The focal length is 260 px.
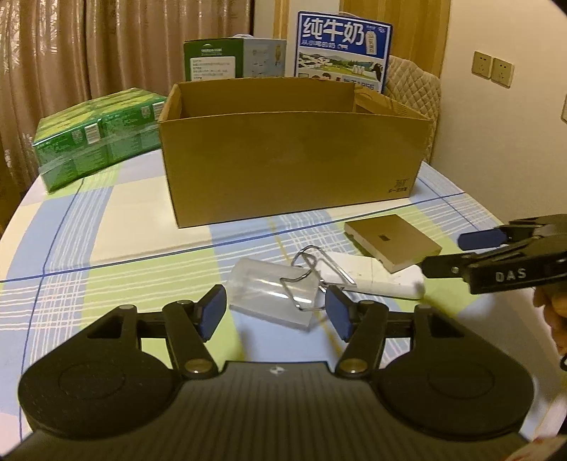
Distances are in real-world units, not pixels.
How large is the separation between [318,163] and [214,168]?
0.112m

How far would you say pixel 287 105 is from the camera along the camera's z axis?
1.424 feet

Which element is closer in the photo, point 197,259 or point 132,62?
point 197,259

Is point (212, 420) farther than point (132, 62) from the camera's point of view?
No

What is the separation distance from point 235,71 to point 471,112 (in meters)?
0.834

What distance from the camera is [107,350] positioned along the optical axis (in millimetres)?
58

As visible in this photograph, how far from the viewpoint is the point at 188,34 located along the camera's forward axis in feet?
3.334

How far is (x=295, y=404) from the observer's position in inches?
1.88

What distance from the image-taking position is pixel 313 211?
1.079 ft

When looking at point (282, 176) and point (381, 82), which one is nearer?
point (282, 176)

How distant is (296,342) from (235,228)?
0.149 meters

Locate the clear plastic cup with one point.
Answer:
(273, 290)

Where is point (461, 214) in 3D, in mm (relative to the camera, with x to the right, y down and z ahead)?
(295, -17, 346)

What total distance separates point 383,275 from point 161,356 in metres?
0.208

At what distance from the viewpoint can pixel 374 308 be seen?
3.69 inches

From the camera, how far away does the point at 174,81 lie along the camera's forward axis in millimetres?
1149

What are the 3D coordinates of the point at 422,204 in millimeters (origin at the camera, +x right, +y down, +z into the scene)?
(222, -32, 359)

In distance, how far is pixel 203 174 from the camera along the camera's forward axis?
255 mm
